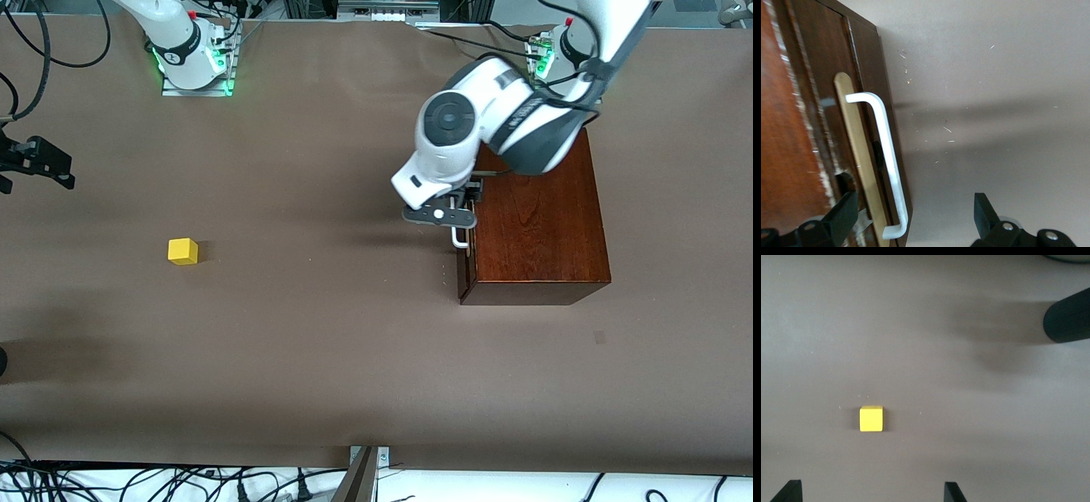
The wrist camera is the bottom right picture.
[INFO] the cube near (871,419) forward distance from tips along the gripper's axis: 0.369 metres.
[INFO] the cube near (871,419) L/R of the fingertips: Left.
